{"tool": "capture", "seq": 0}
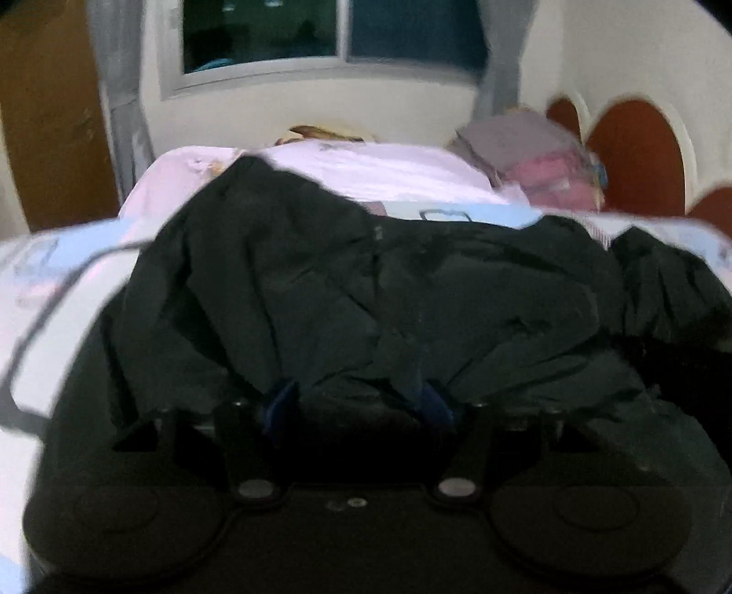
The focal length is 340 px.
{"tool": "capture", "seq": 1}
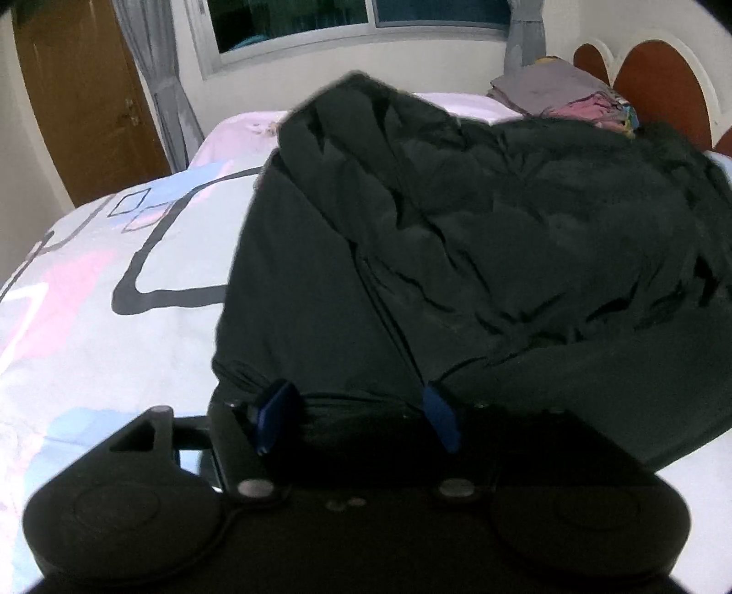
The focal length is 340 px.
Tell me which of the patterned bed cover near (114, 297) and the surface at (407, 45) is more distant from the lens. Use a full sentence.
In terms of distance to the camera, between the patterned bed cover near (114, 297) and the surface at (407, 45) the larger belongs to the surface at (407, 45).
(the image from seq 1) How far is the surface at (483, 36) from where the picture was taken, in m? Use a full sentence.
The surface at (483, 36) appears at a camera distance of 1.280 m.
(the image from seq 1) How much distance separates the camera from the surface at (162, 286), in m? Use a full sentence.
The image puts the surface at (162, 286) at a depth of 0.277 m.
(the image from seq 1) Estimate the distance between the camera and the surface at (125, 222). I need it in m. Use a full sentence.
The distance between the camera and the surface at (125, 222) comes out to 0.386 m.
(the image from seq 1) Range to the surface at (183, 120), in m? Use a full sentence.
Seen from the camera, the surface at (183, 120) lies at a depth of 1.345 m.
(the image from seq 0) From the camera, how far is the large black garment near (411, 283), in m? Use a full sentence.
Seen from the camera, the large black garment near (411, 283) lies at a depth of 0.178 m.
